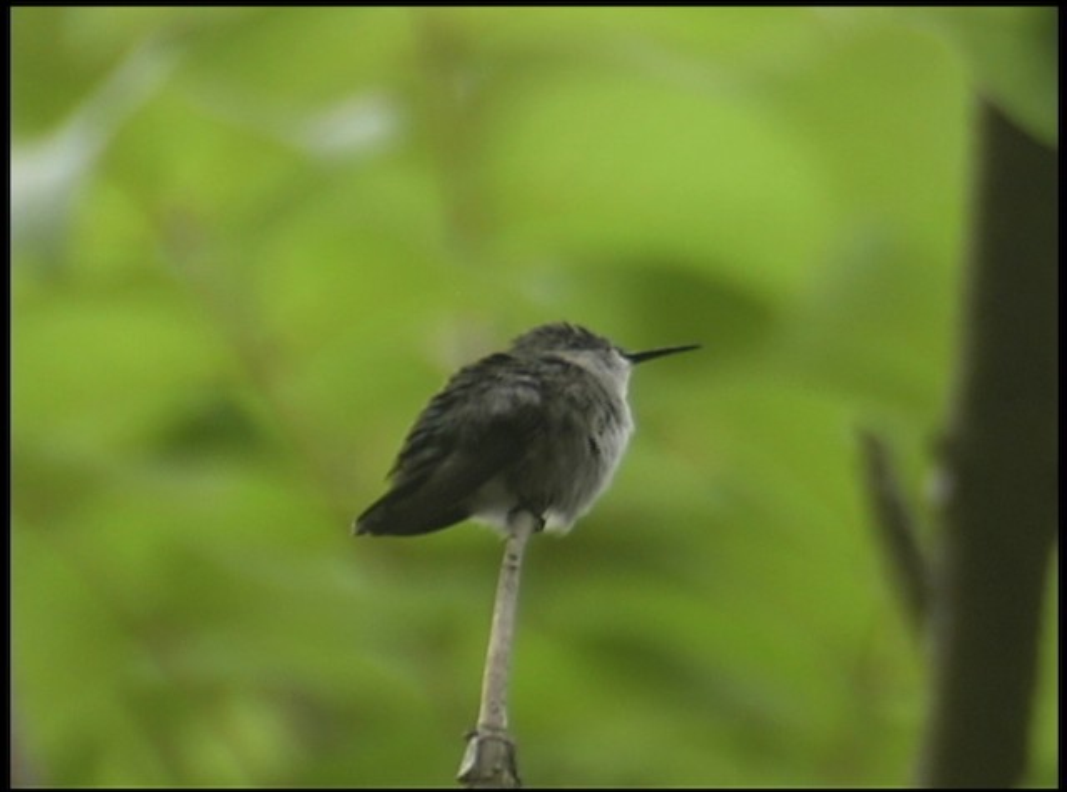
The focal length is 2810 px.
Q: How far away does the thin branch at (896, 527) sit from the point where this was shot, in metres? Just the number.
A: 0.788
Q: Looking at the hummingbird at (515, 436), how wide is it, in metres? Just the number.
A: 0.036
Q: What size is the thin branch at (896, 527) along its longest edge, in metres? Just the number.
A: 0.060
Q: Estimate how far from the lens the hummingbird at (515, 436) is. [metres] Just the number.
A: 0.515
